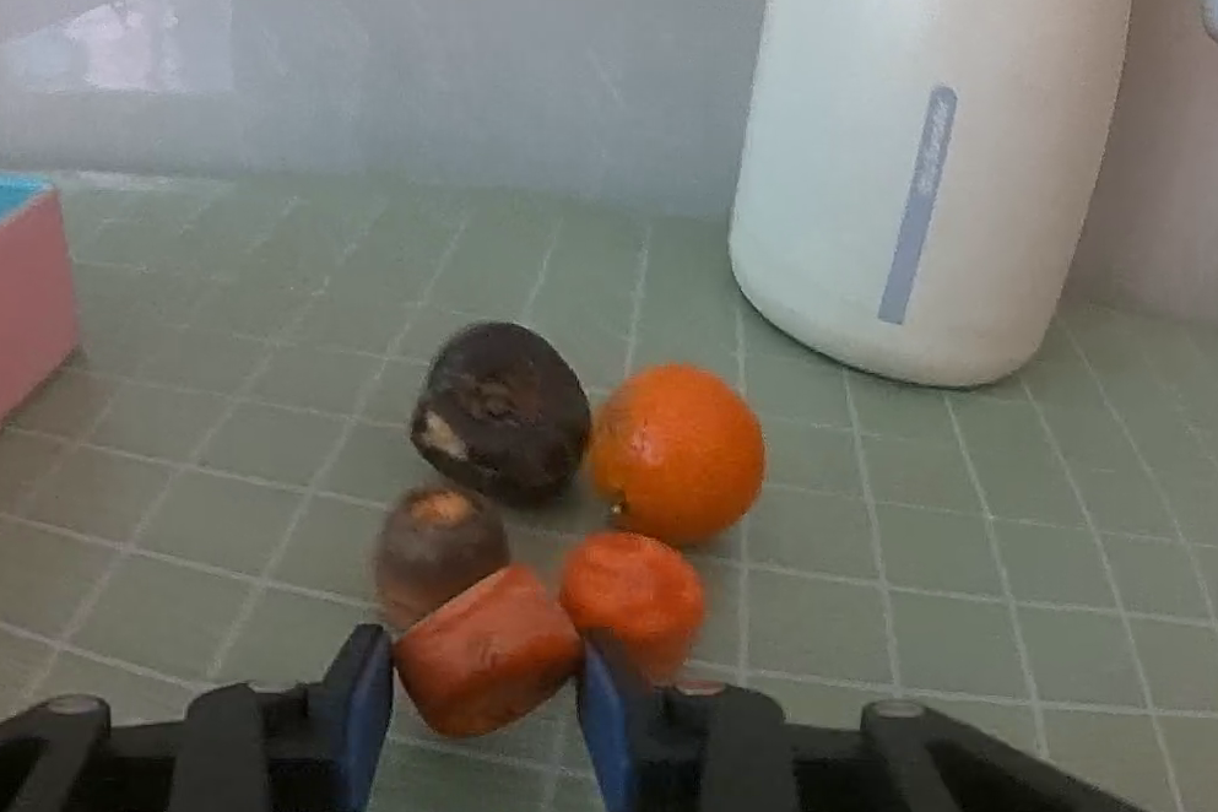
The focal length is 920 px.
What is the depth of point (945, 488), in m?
0.252
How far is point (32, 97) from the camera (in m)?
0.470
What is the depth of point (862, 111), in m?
0.257
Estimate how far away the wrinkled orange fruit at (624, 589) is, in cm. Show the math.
Actual size ≈ 3.3 cm
Opposite edges: (570, 552), (697, 639)
Size in the image = √((697 - 570)² + (639 - 552)²) = 154 px
Distance = focal length × actual size / size in the image = 920 × 3.3 / 154 = 19.7 cm
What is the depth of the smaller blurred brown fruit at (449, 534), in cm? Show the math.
Actual size ≈ 3.0 cm
Opposite edges: (374, 582), (491, 508)
Size in the image = √((491 - 374)² + (582 - 508)²) = 138 px
Distance = focal length × actual size / size in the image = 920 × 3.0 / 138 = 20.0 cm
